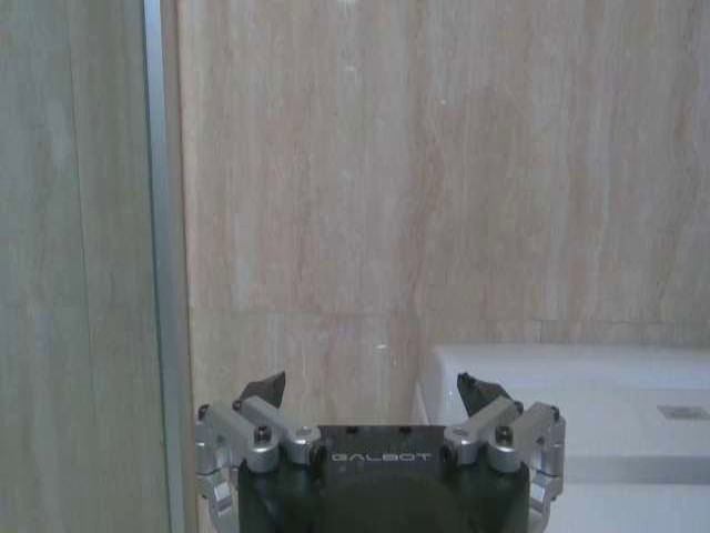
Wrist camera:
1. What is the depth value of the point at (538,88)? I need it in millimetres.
541 mm, roughly.
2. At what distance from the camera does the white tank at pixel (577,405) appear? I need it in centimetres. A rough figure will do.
Somewhere near 31 cm.
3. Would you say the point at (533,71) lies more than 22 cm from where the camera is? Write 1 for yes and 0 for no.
1
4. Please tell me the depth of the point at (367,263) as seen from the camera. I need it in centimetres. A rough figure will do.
Depth: 57 cm.
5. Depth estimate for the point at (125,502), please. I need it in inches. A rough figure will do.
The point at (125,502) sits about 22 in away.
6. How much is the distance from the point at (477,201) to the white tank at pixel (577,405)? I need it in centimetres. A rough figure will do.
I'd say 30 cm.
